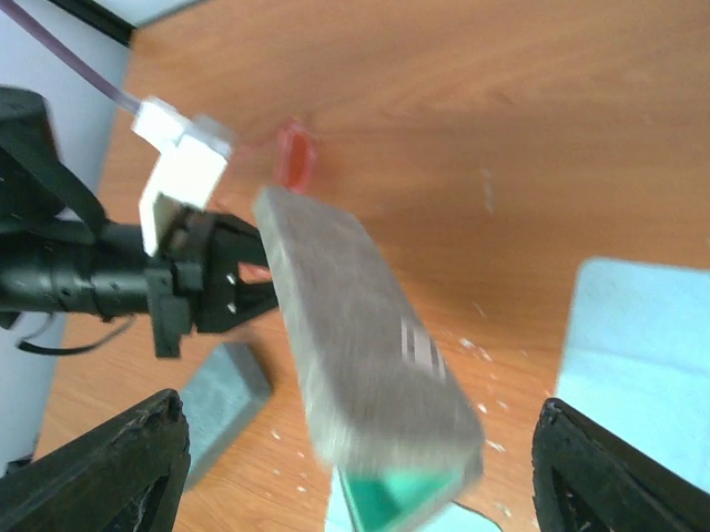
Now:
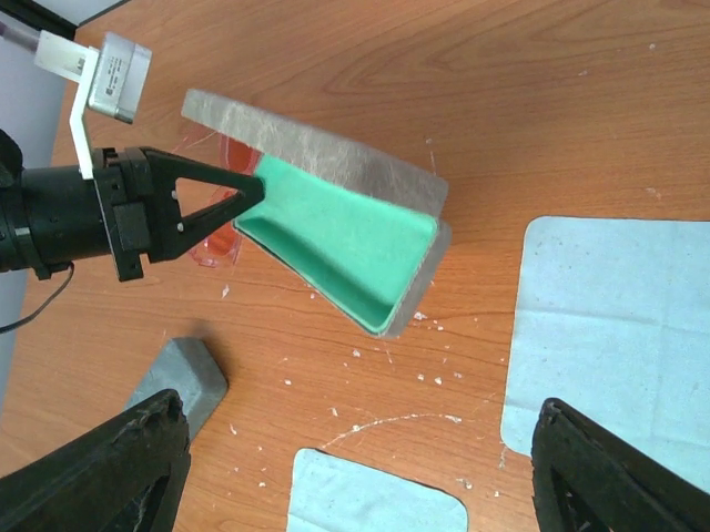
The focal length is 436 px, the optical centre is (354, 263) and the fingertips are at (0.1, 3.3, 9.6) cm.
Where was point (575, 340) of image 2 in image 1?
[624, 383]
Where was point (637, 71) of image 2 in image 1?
[702, 120]
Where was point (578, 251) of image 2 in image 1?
[632, 296]
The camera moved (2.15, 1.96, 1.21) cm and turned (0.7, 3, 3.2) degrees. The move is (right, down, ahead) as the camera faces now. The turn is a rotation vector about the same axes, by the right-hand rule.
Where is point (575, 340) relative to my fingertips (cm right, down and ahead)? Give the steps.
In image 1: (624, 383)
Lens distortion: small
Corrected for the turn = (624, 383) rotated by (-0.7, -3, -3.2) degrees = (600, 371)
Parallax in y = 371 - 340 = 31 px
Pixels from centre = 371 - 263 = 108 px
Depth = (focal length × move down - pixels from centre × move ahead) / parallax = (436 × 1.96 - 108 × 1.21) / 31 = (854.56 - 130.68) / 31 = 723.88 / 31 = 23.4 cm
Right of the camera ≈ 12.0 cm
Down from the camera ≈ 4.2 cm
From the fingertips = (right, down, depth) - fingertips = (12.0, 4.2, 23.4) - (0.1, 3.3, 9.6) = (11.9, 0.9, 13.8) cm
Would closing now pinch that exact spot? no
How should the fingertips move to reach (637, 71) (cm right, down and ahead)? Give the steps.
In image 1: (702, 120)
Lens distortion: small
Corrected for the turn = (702, 120) rotated by (-0.7, -3, -3.2) degrees = (657, 113)
Parallax in y = 113 - 71 = 42 px
Pixels from centre = 113 - 263 = -150 px
Depth = (focal length × move down - pixels from centre × move ahead) / parallax = (436 × 1.96 - (-150) × 1.21) / 42 = (854.56 - (-181.5)) / 42 = 1036.06 / 42 = 24.7 cm
Right of the camera ≈ 16.2 cm
Down from the camera ≈ -11.1 cm
From the fingertips = (right, down, depth) - fingertips = (16.2, -11.1, 24.7) - (0.1, 3.3, 9.6) = (16.1, -14.4, 15.1) cm
Would closing now pinch that exact spot? no
